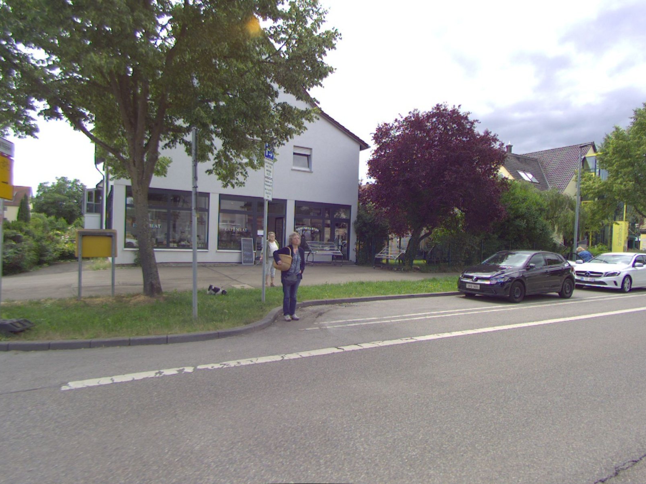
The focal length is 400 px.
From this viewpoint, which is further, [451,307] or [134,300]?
[451,307]

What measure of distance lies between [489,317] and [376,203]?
50.3 ft

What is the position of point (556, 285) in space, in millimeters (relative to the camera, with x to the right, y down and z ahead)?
(7065, 1266, 12254)

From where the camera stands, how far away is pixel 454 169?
57.7 ft

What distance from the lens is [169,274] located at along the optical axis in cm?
1293

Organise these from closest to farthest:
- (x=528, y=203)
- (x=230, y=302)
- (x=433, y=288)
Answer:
(x=230, y=302), (x=433, y=288), (x=528, y=203)

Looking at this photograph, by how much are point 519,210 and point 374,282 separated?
1287cm

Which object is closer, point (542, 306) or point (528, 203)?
point (542, 306)

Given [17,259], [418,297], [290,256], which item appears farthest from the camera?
[17,259]

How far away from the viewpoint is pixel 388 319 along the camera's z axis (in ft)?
26.0

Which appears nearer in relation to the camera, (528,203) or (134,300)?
(134,300)

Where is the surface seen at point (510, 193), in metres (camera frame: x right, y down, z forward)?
(9.95, -2.48, 21.49)

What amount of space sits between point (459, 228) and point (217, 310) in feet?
60.2

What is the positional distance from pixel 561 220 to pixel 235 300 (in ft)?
73.8

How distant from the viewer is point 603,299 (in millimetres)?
11608

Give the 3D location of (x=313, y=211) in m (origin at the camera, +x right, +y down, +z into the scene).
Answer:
(-0.60, -1.82, 25.00)

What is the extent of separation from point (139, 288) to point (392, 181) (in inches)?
506

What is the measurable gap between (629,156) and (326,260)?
1753cm

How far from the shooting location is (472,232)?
22424mm

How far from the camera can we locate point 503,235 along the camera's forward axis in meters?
23.2

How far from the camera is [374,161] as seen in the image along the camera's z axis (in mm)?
19620

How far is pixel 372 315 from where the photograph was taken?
27.4ft

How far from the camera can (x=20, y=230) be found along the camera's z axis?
52.7 ft
